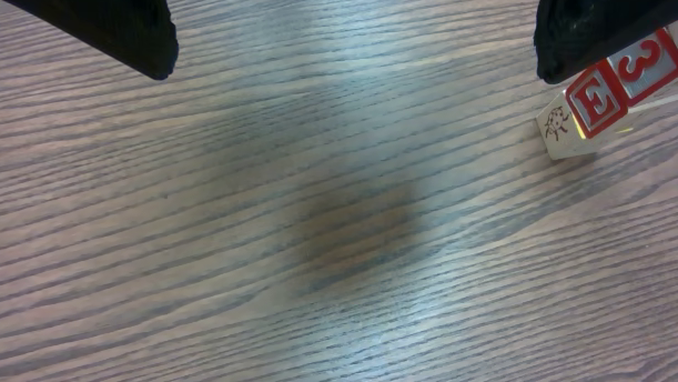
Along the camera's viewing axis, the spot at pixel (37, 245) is 0.208 metres out.
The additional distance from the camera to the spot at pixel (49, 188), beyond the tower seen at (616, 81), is 0.063 metres.
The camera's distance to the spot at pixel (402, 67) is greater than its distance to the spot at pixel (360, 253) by 0.034 metres.
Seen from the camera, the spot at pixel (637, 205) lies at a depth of 0.203 metres.
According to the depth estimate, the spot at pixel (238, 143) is 0.223 metres from the camera.
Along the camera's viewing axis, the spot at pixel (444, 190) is 0.209 metres out.
